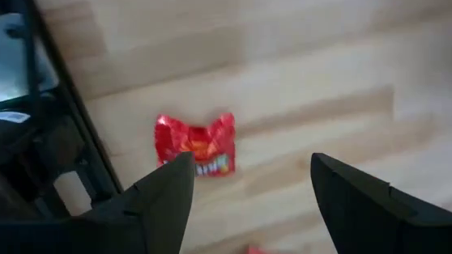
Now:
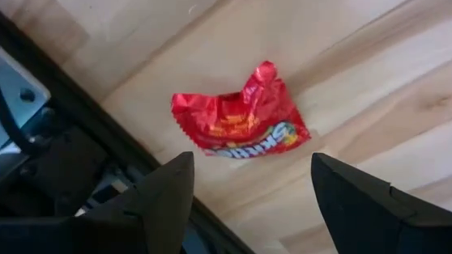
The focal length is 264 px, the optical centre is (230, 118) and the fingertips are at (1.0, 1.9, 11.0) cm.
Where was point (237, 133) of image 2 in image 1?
[198, 154]
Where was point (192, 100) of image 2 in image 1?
[173, 123]
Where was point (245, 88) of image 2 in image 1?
[211, 126]
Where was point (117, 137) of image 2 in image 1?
[90, 134]
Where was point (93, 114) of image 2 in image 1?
[78, 109]
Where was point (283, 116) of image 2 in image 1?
[227, 151]
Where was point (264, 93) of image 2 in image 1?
[223, 133]
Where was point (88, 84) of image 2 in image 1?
[83, 84]
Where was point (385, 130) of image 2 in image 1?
[277, 176]
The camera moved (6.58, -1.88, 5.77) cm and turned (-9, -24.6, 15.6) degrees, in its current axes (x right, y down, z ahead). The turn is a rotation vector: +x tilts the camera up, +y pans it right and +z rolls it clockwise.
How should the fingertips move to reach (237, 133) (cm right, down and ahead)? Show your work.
Match in image 1: (198, 154)
Lens distortion: small
Corrected for the turn = (198, 154) rotated by (9, 24.6, -15.6) degrees = (318, 104)
Disparity in x = 318 - 237 = 81 px
Pixels from centre = 318 - 230 = 88 px
Depth = (focal length * move right - pixels from centre * move ahead) / disparity = (264 * 6.58 - 88 * 5.77) / 81 = (1737.12 - 507.76) / 81 = 1229.36 / 81 = 15.2 cm
Right of the camera = (x - centre x) * depth / focal length = (237 - 230) * 15.2 / 264 = 0.4 cm
Down from the camera = (y - centre y) * depth / focal length = (133 - 118) * 15.2 / 264 = 0.9 cm
From the fingertips = (right, down, depth) - fingertips = (0.4, 0.9, 15.2) - (1.0, 1.9, 11.0) = (-0.6, -1.0, 4.2) cm
Between the fingers? no
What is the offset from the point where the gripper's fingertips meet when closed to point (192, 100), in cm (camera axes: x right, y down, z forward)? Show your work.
Match in image 1: (173, 123)
Lens distortion: small
Corrected for the turn = (173, 123) rotated by (9, 24.6, -15.6) degrees = (285, 81)
Disparity in x = 285 - 192 = 93 px
Pixels from centre = 285 - 230 = 55 px
Depth = (focal length * move right - pixels from centre * move ahead) / disparity = (264 * 6.58 - 55 * 5.77) / 93 = (1737.12 - 317.35) / 93 = 1419.77 / 93 = 15.3 cm
Right of the camera = (x - centre x) * depth / focal length = (192 - 230) * 15.3 / 264 = -2.2 cm
Down from the camera = (y - centre y) * depth / focal length = (100 - 118) * 15.3 / 264 = -1.0 cm
From the fingertips = (right, down, depth) - fingertips = (-2.2, -1.0, 15.3) - (1.0, 1.9, 11.0) = (-3.2, -2.9, 4.3) cm
Between the fingers? no
